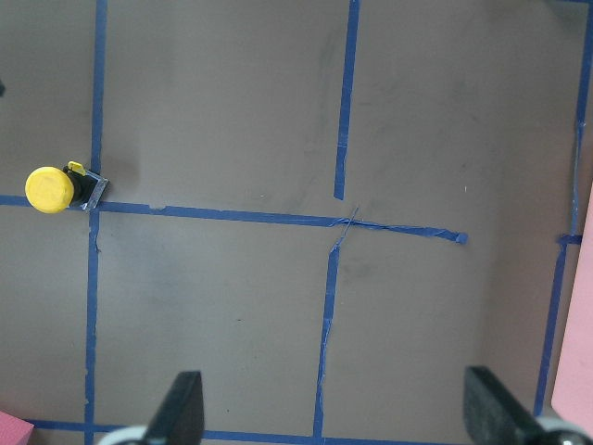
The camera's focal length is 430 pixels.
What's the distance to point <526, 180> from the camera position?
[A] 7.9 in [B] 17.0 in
B

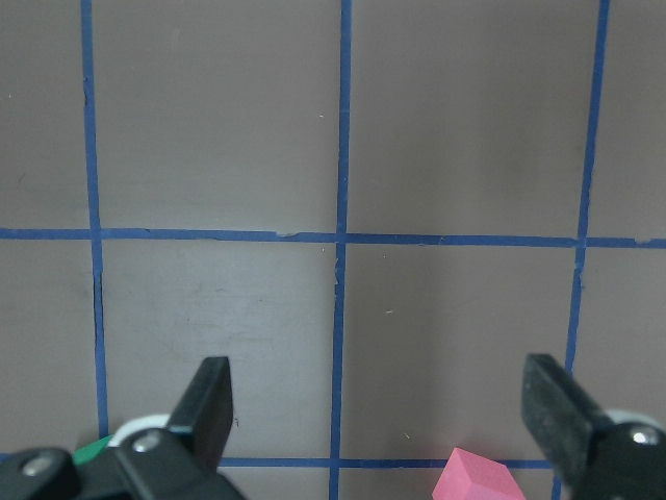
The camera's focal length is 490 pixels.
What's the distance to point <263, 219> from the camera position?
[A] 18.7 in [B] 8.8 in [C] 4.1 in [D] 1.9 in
A

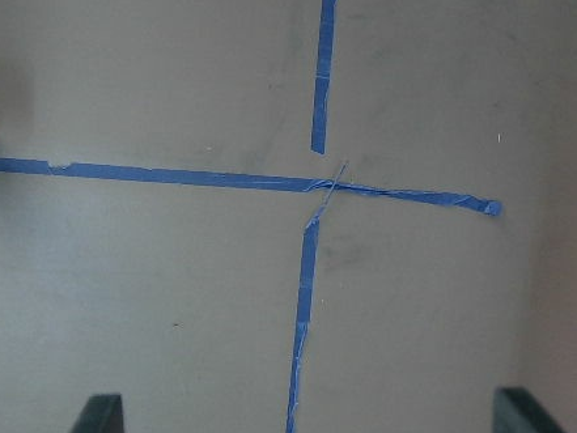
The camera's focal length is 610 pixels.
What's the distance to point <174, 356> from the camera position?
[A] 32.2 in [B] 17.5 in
B

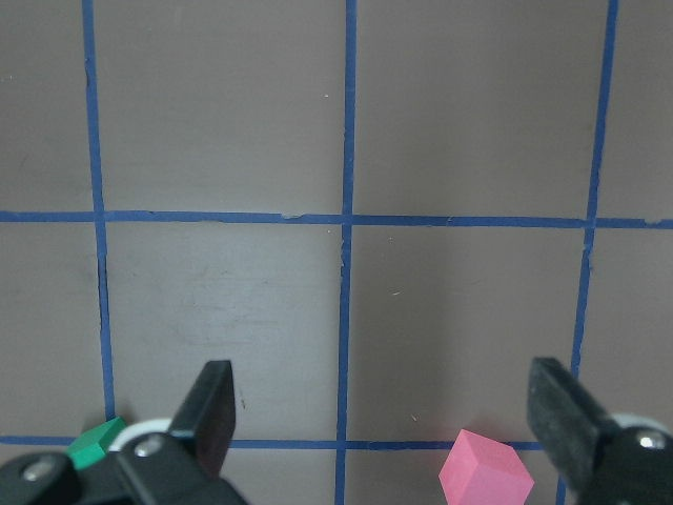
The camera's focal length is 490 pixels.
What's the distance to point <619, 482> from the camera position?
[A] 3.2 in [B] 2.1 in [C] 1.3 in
A

